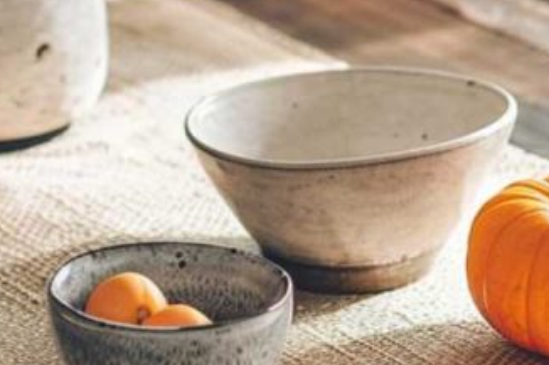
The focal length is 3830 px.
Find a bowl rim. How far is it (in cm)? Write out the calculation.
Position in the image: (354, 158)
Endpoints: (184, 132), (516, 108)
Size in the image = sqrt((516 - 184)**2 + (132 - 108)**2) = 333 px
Real size ~ 17.0 cm
Distance from the camera = focal length * real size / size in the image = 3830 * 17.0 / 333 = 195.5 cm
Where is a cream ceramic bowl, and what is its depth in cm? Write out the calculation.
Position in the image: (352, 165)
Endpoints: (211, 177), (497, 155)
Size in the image = sqrt((497 - 211)**2 + (177 - 155)**2) = 287 px
Real size ~ 14.8 cm
Distance from the camera = focal length * real size / size in the image = 3830 * 14.8 / 287 = 197.5 cm
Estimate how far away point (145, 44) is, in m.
2.313
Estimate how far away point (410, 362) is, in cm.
190.5
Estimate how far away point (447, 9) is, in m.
2.353
